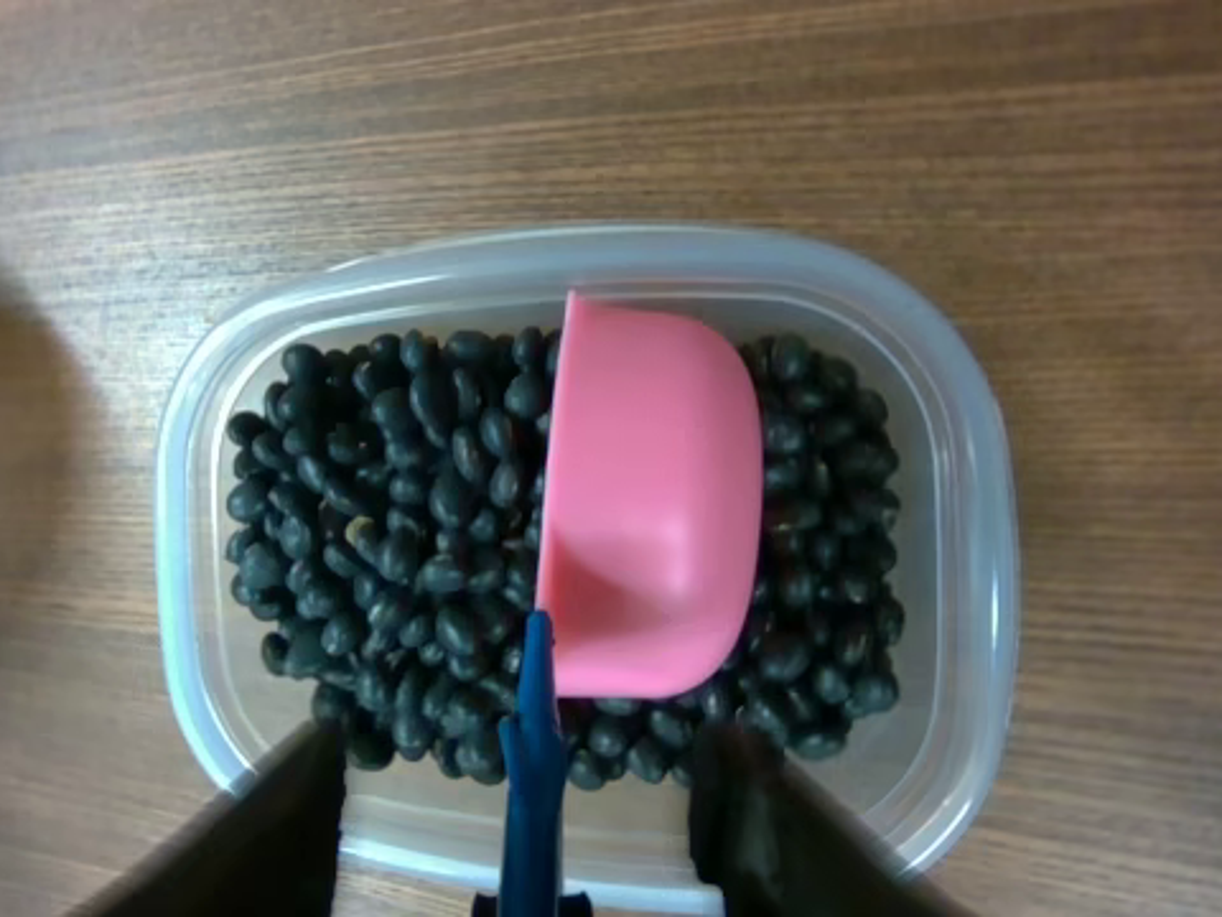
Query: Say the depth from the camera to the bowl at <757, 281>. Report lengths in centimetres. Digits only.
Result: 13.6
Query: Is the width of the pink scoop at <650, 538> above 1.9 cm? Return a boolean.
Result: true
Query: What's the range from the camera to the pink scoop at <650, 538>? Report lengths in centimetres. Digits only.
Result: 12.4
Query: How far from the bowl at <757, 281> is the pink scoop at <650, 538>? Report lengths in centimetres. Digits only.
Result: 4.7
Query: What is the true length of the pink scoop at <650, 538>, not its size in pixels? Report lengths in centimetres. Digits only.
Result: 6.4
